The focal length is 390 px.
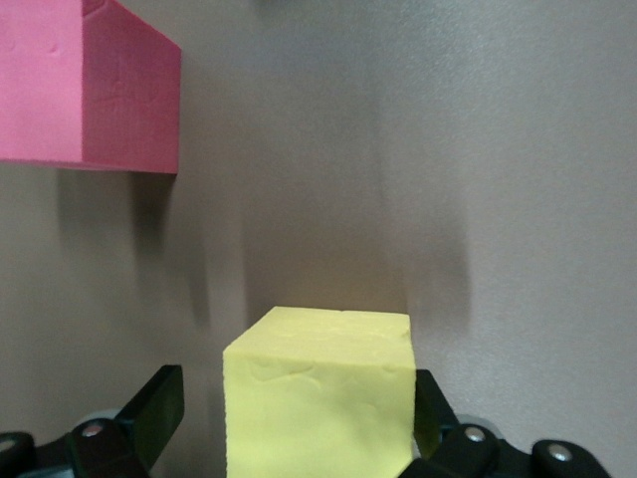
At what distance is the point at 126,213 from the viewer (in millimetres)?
194

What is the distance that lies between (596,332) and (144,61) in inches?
8.47

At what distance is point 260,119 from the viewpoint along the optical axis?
0.177m

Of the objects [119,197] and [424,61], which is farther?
[119,197]

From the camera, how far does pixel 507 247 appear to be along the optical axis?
0.162 metres

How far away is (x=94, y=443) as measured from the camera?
0.098 metres

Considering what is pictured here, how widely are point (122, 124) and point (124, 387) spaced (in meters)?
0.139

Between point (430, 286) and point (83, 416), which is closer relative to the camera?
point (430, 286)

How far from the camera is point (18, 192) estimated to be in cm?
20.5

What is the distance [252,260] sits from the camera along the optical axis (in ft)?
0.603

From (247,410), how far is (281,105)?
12.7 cm

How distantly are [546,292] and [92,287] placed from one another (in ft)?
0.720

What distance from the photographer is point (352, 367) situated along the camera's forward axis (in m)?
0.119

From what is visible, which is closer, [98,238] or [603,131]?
[603,131]

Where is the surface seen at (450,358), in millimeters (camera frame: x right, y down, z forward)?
(57, 51, 171)

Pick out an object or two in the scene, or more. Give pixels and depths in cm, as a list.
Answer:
- small yellow foam cube (318, 394): 12.1 cm

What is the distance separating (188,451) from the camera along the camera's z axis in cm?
20.1

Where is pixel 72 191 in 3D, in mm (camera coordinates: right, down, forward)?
(-129, -27, 199)
